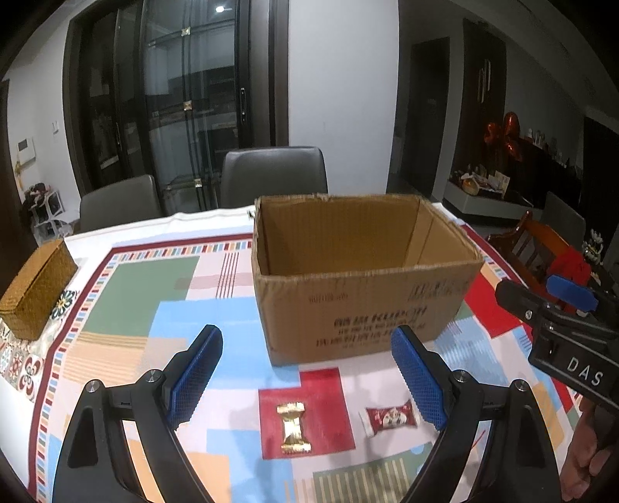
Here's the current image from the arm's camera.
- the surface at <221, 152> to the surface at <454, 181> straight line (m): 2.15
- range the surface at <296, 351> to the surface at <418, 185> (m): 3.18
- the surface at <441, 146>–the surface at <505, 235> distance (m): 2.10
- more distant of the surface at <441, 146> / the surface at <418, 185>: surface at <418, 185>
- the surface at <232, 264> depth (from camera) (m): 0.43
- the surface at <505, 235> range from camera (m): 0.62
